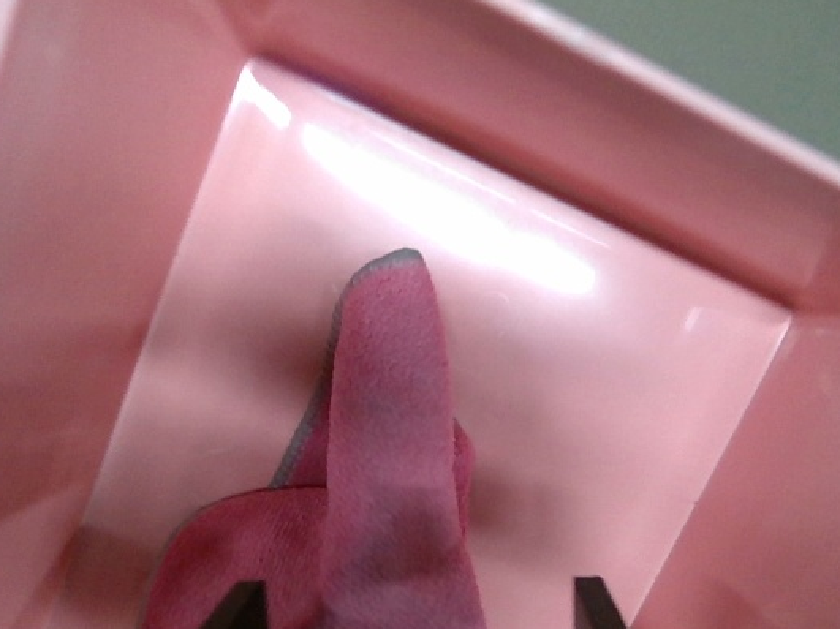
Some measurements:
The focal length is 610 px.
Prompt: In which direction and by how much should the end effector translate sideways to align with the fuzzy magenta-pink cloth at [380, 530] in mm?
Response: 13 left

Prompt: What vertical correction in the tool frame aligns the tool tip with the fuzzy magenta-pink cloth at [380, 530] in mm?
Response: 12 up

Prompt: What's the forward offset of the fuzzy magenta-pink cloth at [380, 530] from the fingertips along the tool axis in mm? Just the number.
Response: 15

